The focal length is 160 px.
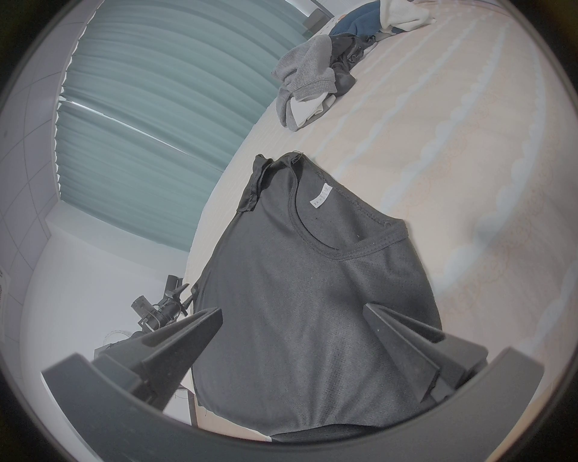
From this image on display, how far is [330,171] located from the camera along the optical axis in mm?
191

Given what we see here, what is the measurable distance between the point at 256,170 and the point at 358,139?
0.702 feet

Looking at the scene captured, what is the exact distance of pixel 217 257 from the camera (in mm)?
420

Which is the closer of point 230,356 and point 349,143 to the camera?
point 349,143

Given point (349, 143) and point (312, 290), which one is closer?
point (312, 290)

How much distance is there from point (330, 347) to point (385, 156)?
0.184 m

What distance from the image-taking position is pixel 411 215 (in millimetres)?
101

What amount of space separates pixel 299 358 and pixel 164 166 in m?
1.980

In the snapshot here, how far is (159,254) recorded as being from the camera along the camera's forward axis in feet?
6.582

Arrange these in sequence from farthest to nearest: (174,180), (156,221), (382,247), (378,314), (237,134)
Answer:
1. (156,221)
2. (174,180)
3. (237,134)
4. (382,247)
5. (378,314)

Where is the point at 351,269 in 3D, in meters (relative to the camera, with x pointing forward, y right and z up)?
(0.122, 0.052, -0.032)

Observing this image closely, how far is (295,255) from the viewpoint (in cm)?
18.2

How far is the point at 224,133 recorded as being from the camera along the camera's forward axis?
1.275 m

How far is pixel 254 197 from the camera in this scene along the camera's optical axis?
0.336m

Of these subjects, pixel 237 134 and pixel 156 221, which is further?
pixel 156 221

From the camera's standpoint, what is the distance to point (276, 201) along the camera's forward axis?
0.264 m

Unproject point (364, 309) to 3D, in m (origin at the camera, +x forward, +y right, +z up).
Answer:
(0.093, 0.052, -0.053)

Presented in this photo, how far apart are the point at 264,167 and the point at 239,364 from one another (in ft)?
1.138

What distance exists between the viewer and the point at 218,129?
1232 mm

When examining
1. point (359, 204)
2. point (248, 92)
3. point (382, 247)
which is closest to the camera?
point (382, 247)

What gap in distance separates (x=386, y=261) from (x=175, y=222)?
245.6 cm

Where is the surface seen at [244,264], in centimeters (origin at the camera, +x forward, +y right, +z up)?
(27.7, -8.0, -6.1)

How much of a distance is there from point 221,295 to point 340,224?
0.303 m
